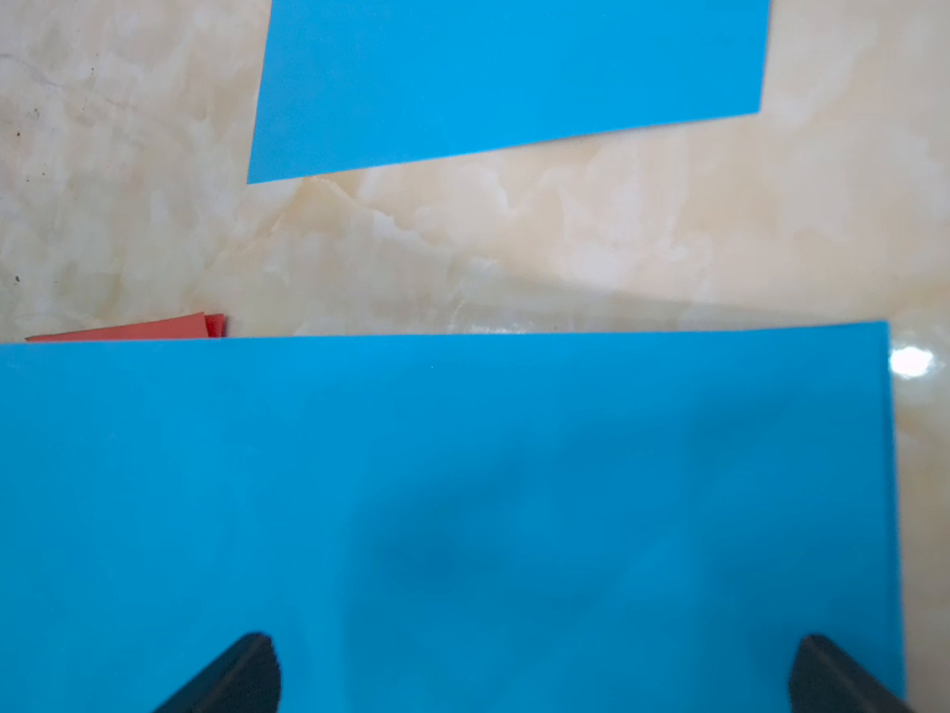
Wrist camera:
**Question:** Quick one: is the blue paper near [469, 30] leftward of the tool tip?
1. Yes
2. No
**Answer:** 1

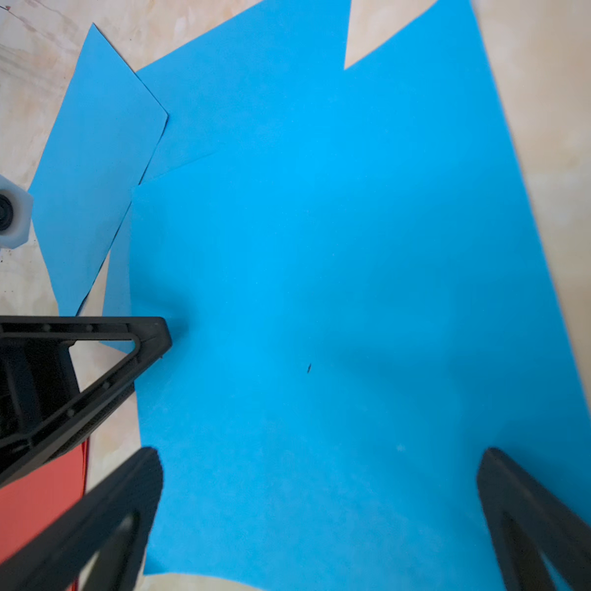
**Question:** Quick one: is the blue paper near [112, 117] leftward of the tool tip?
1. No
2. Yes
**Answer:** 2

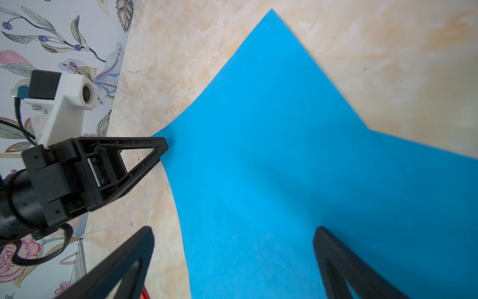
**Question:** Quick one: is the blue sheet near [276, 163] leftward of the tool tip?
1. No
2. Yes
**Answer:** 1

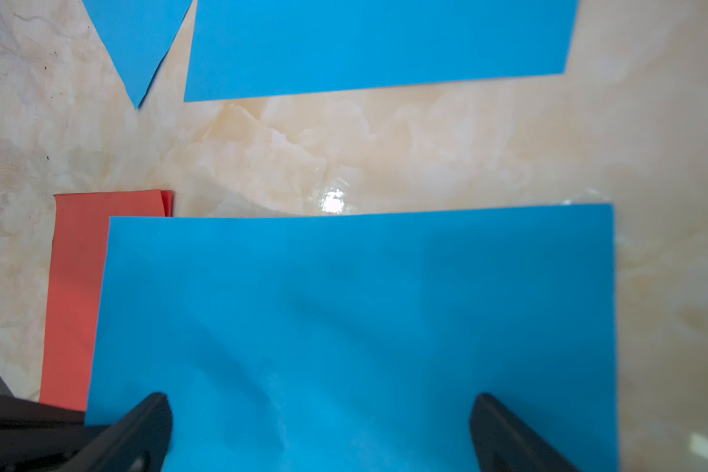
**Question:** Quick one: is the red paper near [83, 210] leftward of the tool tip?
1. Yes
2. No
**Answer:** 1

